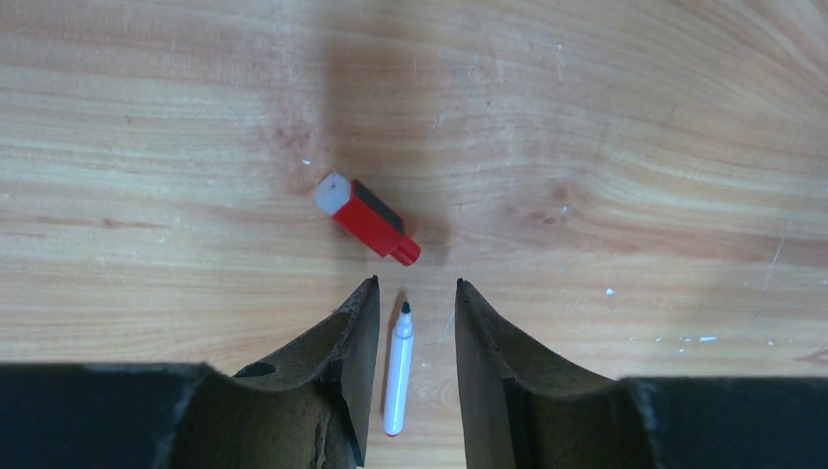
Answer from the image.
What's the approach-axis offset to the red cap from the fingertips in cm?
around 0.9 cm
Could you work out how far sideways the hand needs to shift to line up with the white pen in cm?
left: 0.6 cm
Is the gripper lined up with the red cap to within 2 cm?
yes
